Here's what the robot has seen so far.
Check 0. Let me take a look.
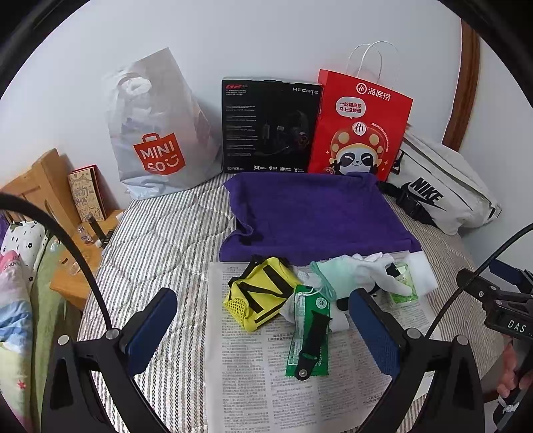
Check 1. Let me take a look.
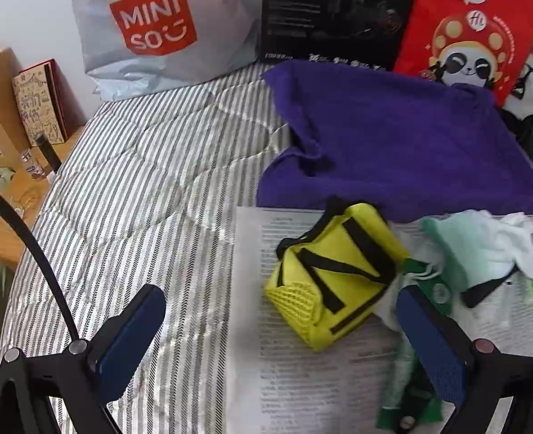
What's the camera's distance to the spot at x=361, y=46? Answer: 325 millimetres
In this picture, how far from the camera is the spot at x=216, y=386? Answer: 154 millimetres
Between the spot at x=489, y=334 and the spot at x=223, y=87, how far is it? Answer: 404 millimetres
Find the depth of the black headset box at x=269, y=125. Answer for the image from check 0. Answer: 402 millimetres
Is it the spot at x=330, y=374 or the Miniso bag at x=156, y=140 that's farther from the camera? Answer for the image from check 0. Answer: the Miniso bag at x=156, y=140
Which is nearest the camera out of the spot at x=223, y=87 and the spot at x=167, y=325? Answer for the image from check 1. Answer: the spot at x=167, y=325
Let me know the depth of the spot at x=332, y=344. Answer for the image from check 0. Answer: 231 millimetres
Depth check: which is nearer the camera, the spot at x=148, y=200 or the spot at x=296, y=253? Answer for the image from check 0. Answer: the spot at x=296, y=253
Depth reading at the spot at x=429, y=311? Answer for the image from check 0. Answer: 252 millimetres
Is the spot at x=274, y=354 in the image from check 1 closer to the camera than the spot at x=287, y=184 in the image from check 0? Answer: yes
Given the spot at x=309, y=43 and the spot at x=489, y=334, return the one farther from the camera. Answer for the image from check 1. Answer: the spot at x=309, y=43
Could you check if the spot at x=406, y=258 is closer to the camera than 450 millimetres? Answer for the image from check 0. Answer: yes
